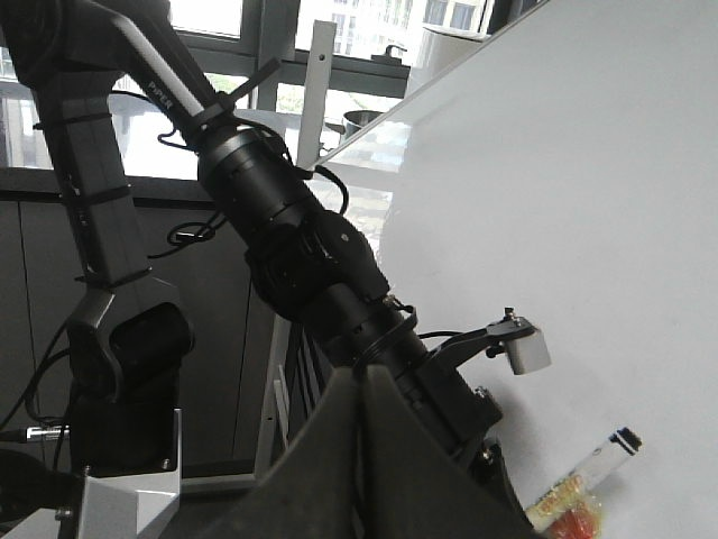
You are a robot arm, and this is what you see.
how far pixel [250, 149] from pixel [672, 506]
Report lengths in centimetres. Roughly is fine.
32 cm
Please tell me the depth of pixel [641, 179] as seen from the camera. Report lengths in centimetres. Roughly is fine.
50 cm
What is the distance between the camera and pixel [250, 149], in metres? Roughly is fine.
0.34 m
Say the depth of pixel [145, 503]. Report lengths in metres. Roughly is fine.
0.50 m
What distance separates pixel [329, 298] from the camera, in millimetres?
335 mm
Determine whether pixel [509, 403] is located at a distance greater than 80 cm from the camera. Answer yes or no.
no
